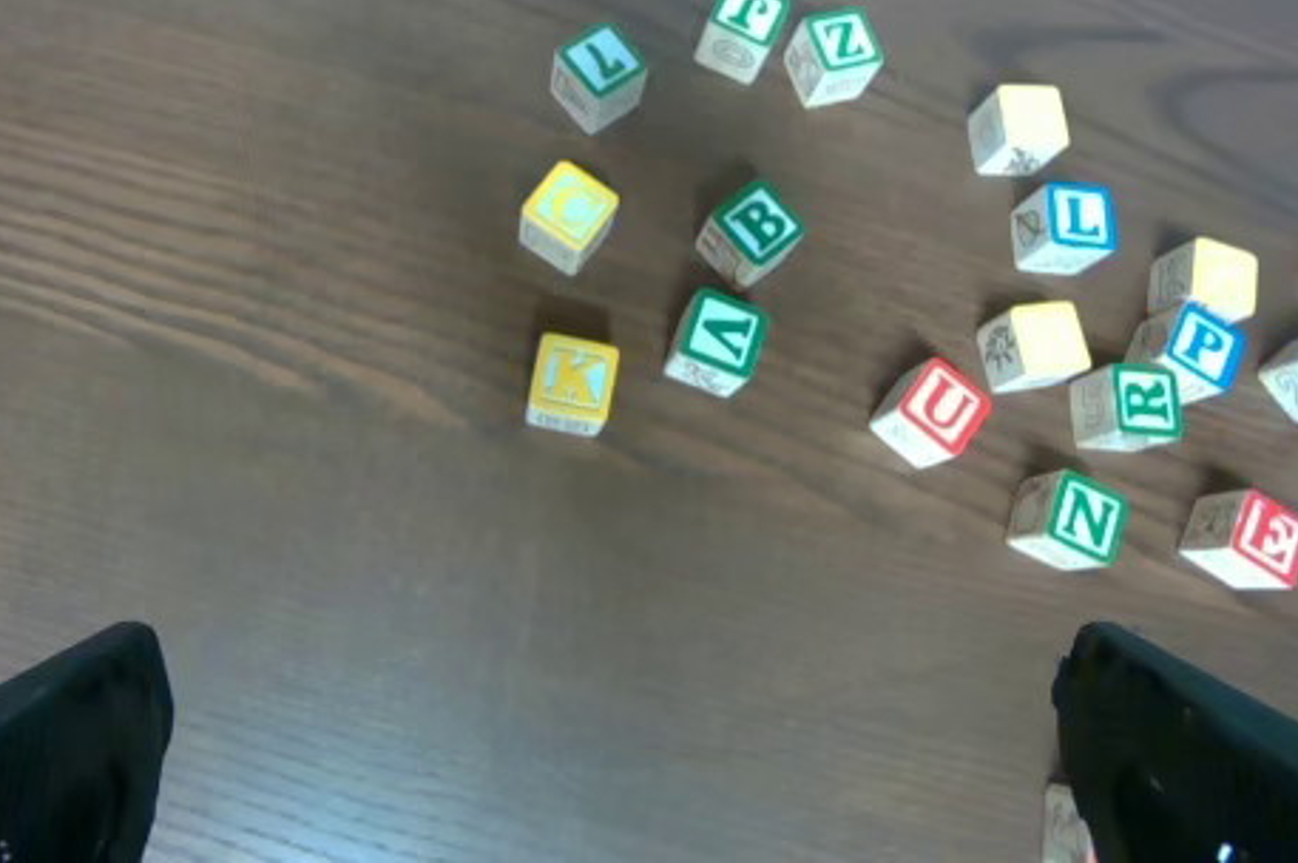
Question: More than 0.8 inches wide: is that true of the cube at (x=595, y=72)? Return JSON.
Answer: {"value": true}

Question: Next, the distance between the blue-lettered block at (x=1063, y=222) and the cube at (x=595, y=72). Report lengths in inches. Return JSON.
Answer: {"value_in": 8.3}

